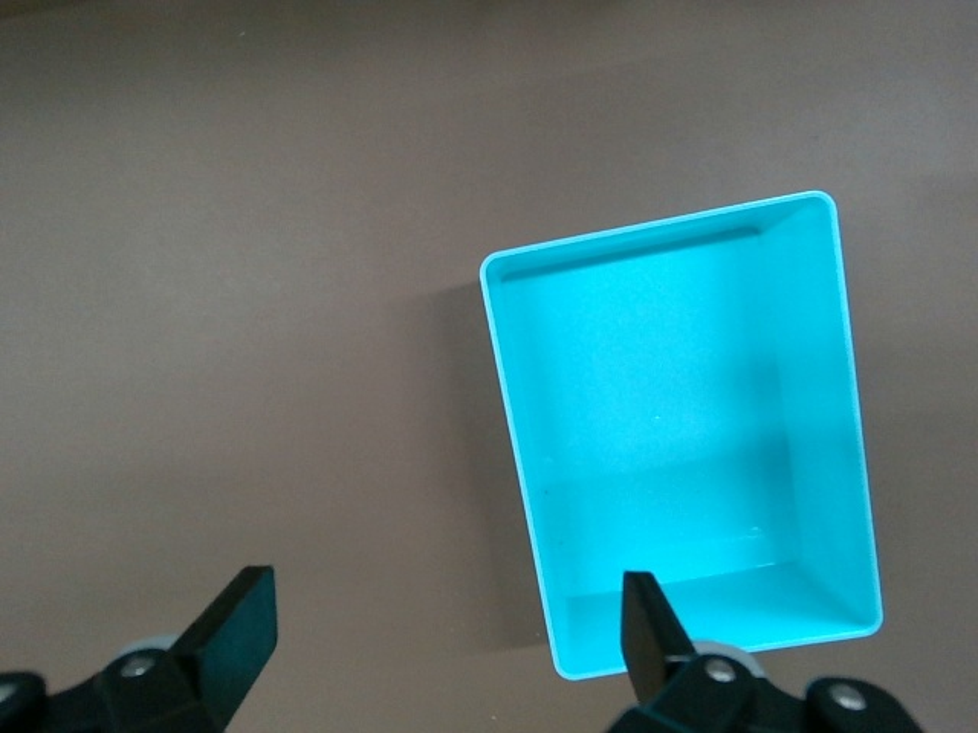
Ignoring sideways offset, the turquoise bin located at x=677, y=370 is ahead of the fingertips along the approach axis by thirty-five centimetres.
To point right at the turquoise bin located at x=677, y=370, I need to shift seventeen centimetres to the right and two centimetres up.
